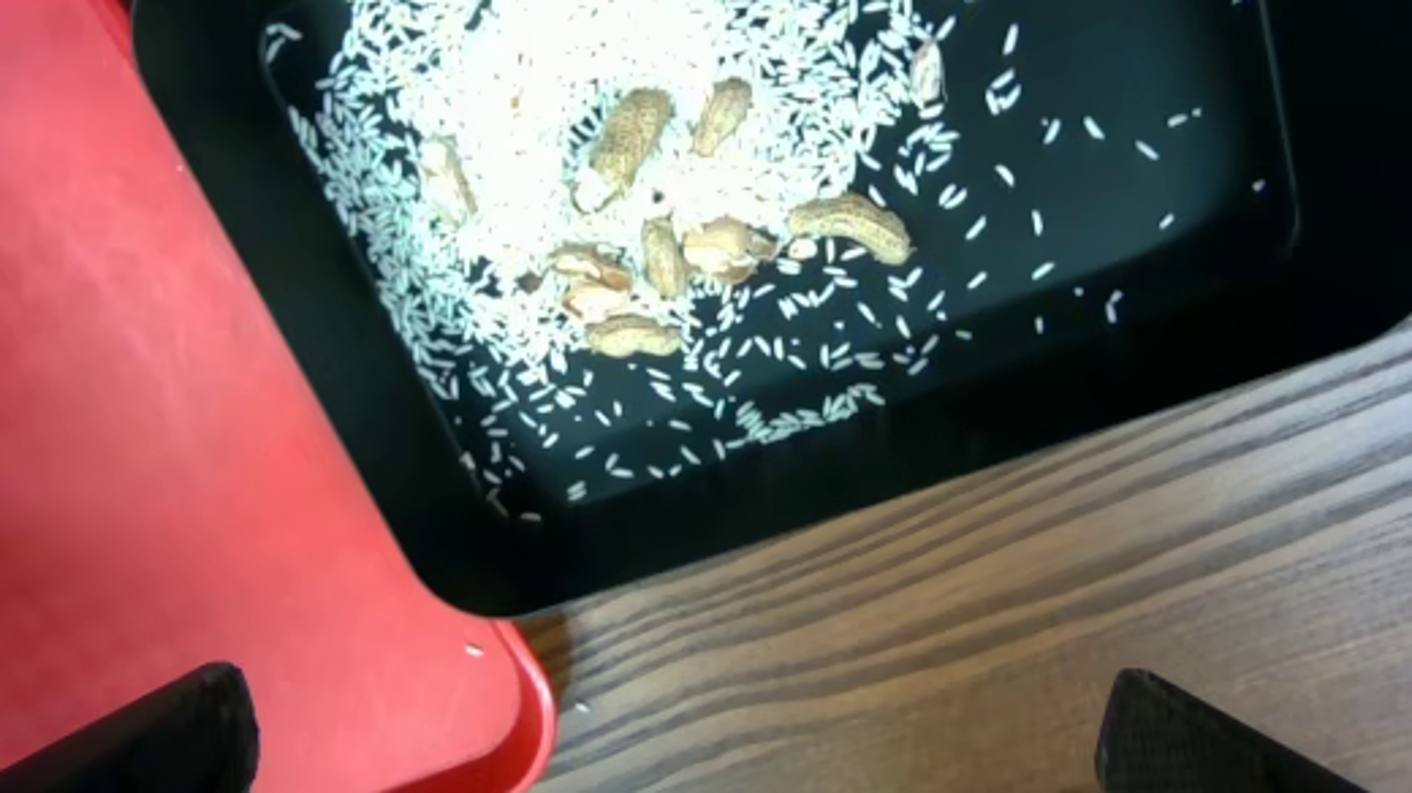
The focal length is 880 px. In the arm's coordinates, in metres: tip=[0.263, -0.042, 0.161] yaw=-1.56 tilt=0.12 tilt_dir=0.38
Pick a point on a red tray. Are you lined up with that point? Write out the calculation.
Red tray: at (101, 525)
Where the gripper would land: (704, 324)
Offset right in the image ≈ -0.201 m
Offset up in the image ≈ -0.074 m
Image right, in the arm's axes = (cos(yaw), sin(yaw)) = (cos(-1.56), sin(-1.56)) = (0.011, -1.000)
Image up, in the arm's axes = (-sin(yaw), cos(yaw)) = (1.000, 0.011)
Move = offset right × image right + offset up × image up = -0.201 × (0.011, -1.000) + (-0.074) × (1.000, 0.011) = (-0.076, 0.200) m
New position = tip + move = (0.263, -0.042) + (-0.076, 0.200) = (0.187, 0.158) m
Length of the move = √((-0.076)² + 0.200²) = 0.214 m
Lined up (within 0.02 m)? 0.214 ≥ 0.02, so no
